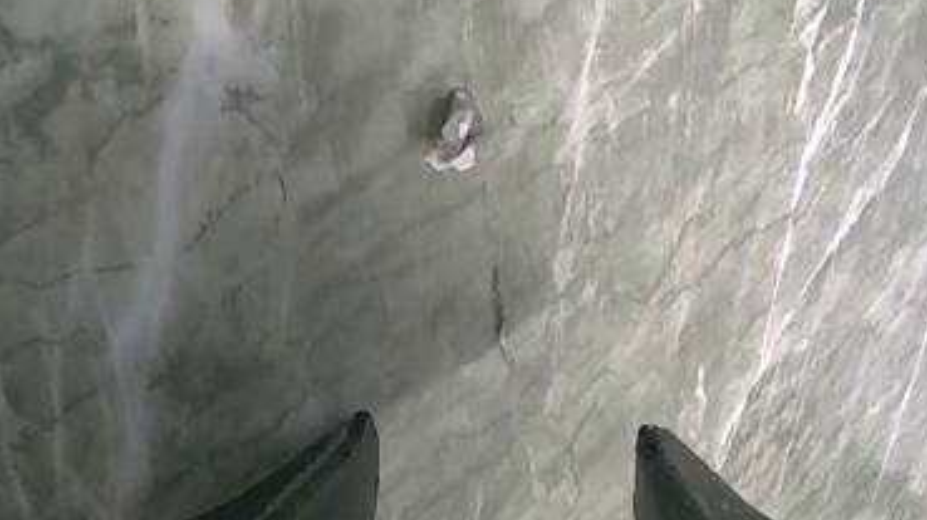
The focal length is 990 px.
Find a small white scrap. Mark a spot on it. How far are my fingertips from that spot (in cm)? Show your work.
Where the fingertips would meet: at (497, 445), depth ≈ 14.9 cm
Small white scrap: at (453, 151), depth ≈ 14.2 cm
Ahead = object depth - fingertip depth = 14.2 - 14.9 = -0.7 cm
Right of the fingertips ≈ -0.6 cm
Down from the fingertips ≈ -4.3 cm
Distance = √(ahead² + right² + down²) = √((-0.7)² + (-0.6)² + (-4.3)²) = 4.4 cm
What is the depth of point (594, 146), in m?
0.168
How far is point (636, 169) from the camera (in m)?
0.178
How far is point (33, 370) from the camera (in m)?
0.112
